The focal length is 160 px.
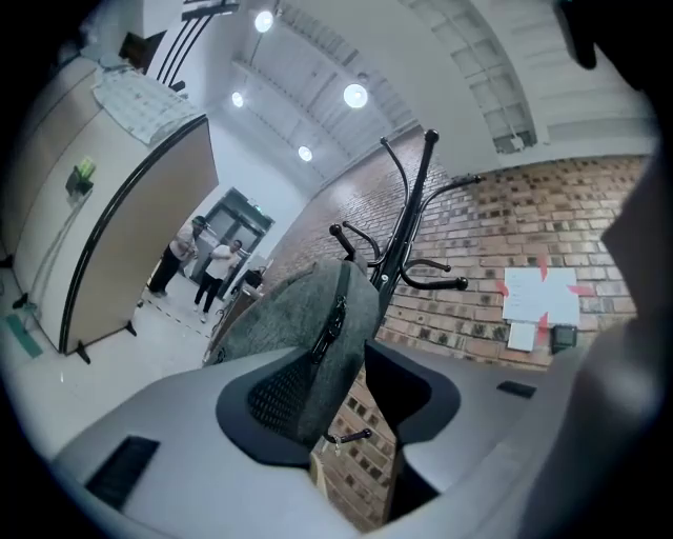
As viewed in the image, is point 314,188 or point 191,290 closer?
point 191,290

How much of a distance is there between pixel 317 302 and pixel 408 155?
8.184 ft

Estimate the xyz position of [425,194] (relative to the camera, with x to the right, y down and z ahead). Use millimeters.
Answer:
(682, -577, 1086)

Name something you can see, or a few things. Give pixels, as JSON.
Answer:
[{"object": "white papers", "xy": [539, 295]}]

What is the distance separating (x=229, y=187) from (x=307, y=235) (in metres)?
3.040

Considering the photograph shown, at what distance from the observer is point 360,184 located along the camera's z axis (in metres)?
2.363

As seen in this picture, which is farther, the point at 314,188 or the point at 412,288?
the point at 314,188

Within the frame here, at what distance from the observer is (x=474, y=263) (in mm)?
573

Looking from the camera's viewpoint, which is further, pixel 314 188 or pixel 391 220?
pixel 314 188

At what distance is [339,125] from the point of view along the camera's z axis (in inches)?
129.34

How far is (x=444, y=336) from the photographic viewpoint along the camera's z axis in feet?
1.696

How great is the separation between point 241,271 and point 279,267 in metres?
1.875

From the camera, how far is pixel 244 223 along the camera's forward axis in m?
4.044

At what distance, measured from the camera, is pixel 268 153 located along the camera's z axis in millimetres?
4002

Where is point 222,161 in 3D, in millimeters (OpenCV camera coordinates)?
(-3176, -2922, 3296)

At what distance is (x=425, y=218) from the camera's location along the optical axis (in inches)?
37.54

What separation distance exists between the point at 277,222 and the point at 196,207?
3488mm

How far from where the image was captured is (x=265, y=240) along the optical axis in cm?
433.6
